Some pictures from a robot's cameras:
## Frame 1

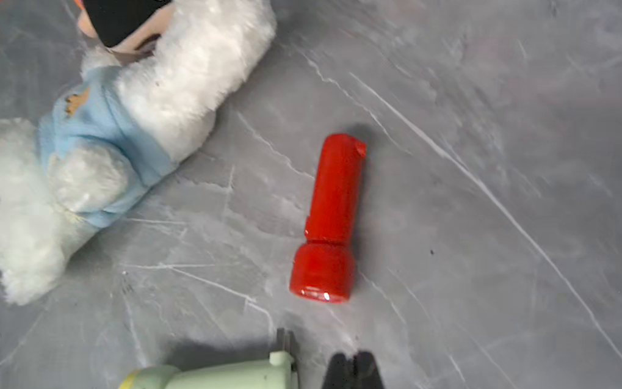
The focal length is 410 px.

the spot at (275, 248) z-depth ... 36 cm
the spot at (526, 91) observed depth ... 33 cm
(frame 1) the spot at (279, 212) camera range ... 37 cm
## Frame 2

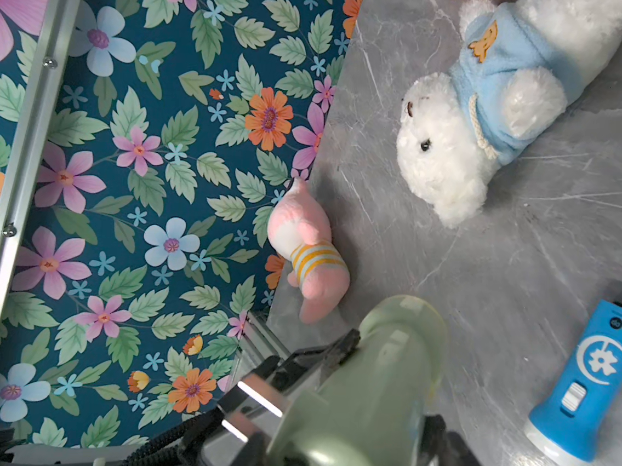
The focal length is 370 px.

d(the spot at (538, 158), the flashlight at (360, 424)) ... 34 cm
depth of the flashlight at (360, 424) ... 10 cm
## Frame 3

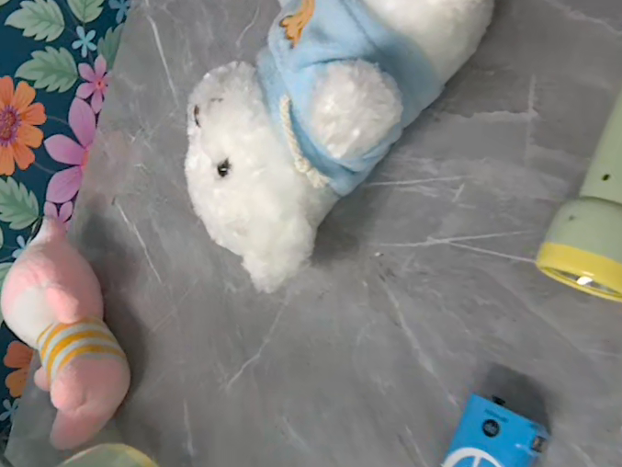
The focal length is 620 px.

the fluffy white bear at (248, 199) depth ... 38 cm
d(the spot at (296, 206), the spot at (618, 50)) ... 18 cm
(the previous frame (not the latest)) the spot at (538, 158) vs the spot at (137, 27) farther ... The spot at (137, 27)
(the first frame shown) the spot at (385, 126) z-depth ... 36 cm
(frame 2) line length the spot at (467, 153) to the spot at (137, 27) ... 48 cm
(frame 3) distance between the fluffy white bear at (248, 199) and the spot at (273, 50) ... 8 cm
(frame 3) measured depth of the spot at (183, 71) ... 59 cm
